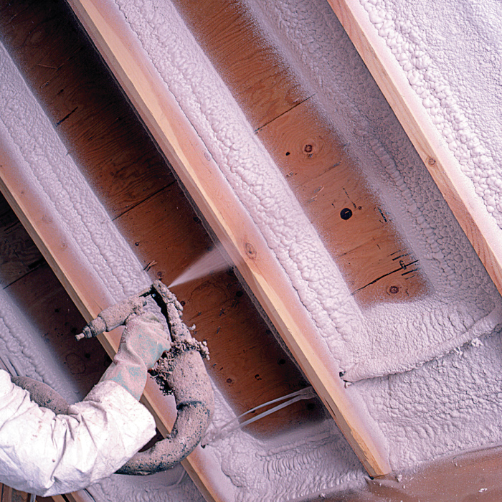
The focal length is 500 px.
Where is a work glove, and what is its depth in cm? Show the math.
Location: (138, 353)
Endpoints: (122, 386), (154, 315)
Span in pixels = sqrt((154 - 122)^2 + (386 - 315)^2) = 78 px
Physical span ≈ 18.0 cm
Distance = focal length * physical span / span in pixels = 500 * 18.0 / 78 = 115.4 cm
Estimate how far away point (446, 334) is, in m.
1.414
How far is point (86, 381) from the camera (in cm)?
172.2
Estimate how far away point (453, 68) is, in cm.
130.3
